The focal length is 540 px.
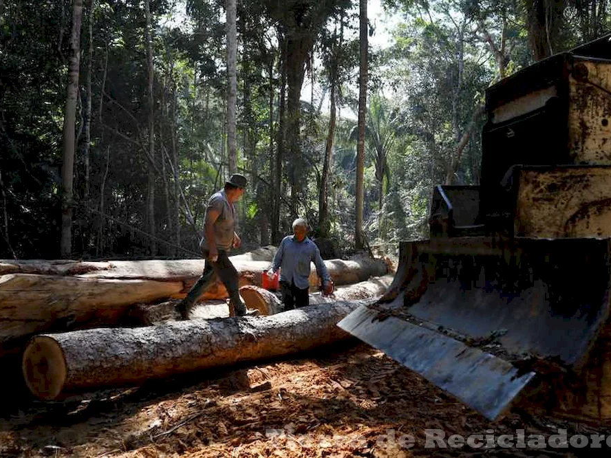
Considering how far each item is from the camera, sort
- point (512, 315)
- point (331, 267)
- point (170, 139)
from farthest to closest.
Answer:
1. point (170, 139)
2. point (331, 267)
3. point (512, 315)

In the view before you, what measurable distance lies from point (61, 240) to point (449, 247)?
10503 mm

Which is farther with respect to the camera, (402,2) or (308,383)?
(402,2)

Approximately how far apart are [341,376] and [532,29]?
1107 cm

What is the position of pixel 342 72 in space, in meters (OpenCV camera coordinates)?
(1.38, -5.79, 20.12)

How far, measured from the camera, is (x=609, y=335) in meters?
2.50

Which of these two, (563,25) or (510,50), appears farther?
(510,50)

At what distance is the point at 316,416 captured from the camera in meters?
4.08

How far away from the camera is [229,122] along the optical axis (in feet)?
50.2

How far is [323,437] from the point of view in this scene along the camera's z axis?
12.0ft

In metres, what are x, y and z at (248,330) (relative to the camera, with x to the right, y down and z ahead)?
(-0.60, 1.07, 5.71)

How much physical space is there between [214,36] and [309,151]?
7488 millimetres

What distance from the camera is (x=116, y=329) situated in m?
5.03

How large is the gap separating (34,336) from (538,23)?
1270cm

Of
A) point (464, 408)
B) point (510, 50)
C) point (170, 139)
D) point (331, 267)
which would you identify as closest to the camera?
point (464, 408)

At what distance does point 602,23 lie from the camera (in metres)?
14.7

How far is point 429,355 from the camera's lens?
3.57 m

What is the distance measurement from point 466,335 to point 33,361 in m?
3.58

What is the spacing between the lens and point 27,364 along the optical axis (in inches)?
183

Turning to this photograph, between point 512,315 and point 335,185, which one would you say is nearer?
point 512,315

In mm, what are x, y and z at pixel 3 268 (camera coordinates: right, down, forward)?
(-3047, 399, 5412)

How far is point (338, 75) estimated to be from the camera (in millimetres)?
20080

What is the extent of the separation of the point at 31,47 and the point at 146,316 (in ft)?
35.9
